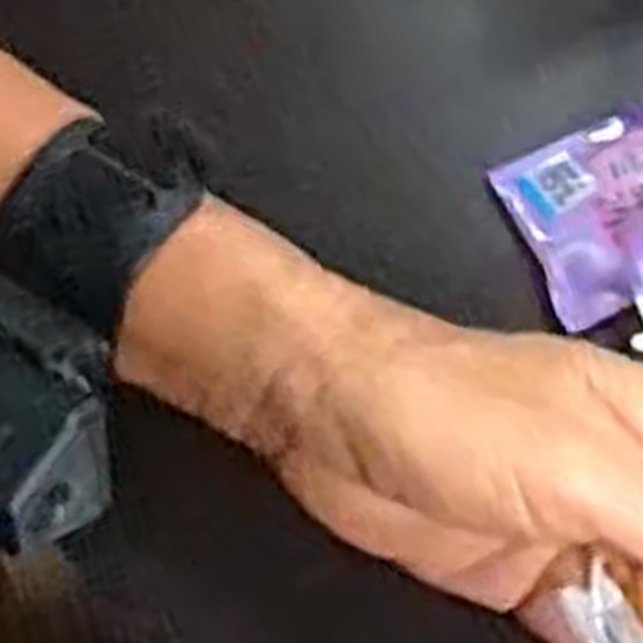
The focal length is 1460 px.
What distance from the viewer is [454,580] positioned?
13.07 inches

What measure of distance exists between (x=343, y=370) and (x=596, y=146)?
0.106m

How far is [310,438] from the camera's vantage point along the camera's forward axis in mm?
316

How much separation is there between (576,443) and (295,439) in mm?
63

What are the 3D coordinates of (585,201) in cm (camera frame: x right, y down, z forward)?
(6.7, -3.0, 36.5)

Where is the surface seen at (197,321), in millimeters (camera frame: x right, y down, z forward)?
(-26, 0, 319)

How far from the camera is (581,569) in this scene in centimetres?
32.1

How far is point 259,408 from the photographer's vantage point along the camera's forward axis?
322mm

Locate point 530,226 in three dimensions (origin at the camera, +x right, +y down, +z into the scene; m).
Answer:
(0.053, -0.024, 0.368)

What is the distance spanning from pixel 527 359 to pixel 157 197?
0.291 feet

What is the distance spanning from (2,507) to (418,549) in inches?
3.56

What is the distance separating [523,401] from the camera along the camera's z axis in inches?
11.74

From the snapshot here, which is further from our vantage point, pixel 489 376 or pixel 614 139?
pixel 614 139

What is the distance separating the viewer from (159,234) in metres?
0.325

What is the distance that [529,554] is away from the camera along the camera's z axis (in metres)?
0.327

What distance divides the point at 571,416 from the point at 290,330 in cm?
6.2

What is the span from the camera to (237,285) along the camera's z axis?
31.5 cm

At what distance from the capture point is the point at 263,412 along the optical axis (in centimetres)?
32.2

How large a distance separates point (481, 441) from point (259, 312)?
0.055 m

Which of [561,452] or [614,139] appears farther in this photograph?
[614,139]
